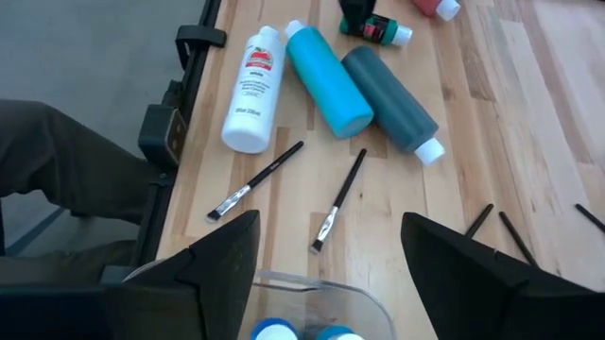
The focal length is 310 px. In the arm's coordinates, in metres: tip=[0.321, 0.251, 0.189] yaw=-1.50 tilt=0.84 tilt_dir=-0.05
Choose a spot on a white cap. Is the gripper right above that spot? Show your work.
White cap: pixel (429, 151)
Spot straight below the gripper: (286, 287)
Error right in the image: about 0.152 m
Error up in the image: about 0.140 m
Image right, in the arm's axes = (cos(yaw), sin(yaw)) = (cos(-1.50), sin(-1.50)) = (0.071, -0.997)
Image up, in the arm's axes = (-sin(yaw), cos(yaw)) = (0.997, 0.071)
Move = error right * image right + error up * image up = 0.152 * (0.071, -0.997) + 0.140 * (0.997, 0.071) = (0.150, -0.142) m
Goal = tip + move = (0.321, 0.251) + (0.150, -0.142) = (0.471, 0.109) m
Length of the move = sqrt(0.150^2 + (-0.142)^2) = 0.207 m
Lined up (within 0.02 m)? 0.207 >= 0.02, so no
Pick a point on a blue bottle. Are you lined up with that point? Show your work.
Blue bottle: pixel (345, 109)
Spot straight below the gripper: (286, 287)
Error right in the image: about 0.056 m
Error up in the image: about 0.179 m
Image right, in the arm's axes = (cos(yaw), sin(yaw)) = (cos(-1.50), sin(-1.50)) = (0.071, -0.997)
Image up, in the arm's axes = (-sin(yaw), cos(yaw)) = (0.997, 0.071)
Move = error right * image right + error up * image up = 0.056 * (0.071, -0.997) + 0.179 * (0.997, 0.071) = (0.182, -0.043) m
Goal = tip + move = (0.321, 0.251) + (0.182, -0.043) = (0.503, 0.208) m
Length of the move = sqrt(0.182^2 + (-0.043)^2) = 0.187 m
Lined up (within 0.02 m)? 0.187 >= 0.02, so no
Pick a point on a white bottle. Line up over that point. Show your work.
White bottle: pixel (249, 121)
Spot straight below the gripper: (286, 287)
Error right in the image: about -0.045 m
Error up in the image: about 0.148 m
Image right, in the arm's axes = (cos(yaw), sin(yaw)) = (cos(-1.50), sin(-1.50)) = (0.071, -0.997)
Image up, in the arm's axes = (-sin(yaw), cos(yaw)) = (0.997, 0.071)
Move = error right * image right + error up * image up = -0.045 * (0.071, -0.997) + 0.148 * (0.997, 0.071) = (0.144, 0.055) m
Goal = tip + move = (0.321, 0.251) + (0.144, 0.055) = (0.465, 0.306) m
Length of the move = sqrt(0.144^2 + 0.055^2) = 0.154 m
Lined up to begin with (within 0.02 m)? 0.154 >= 0.02, so no
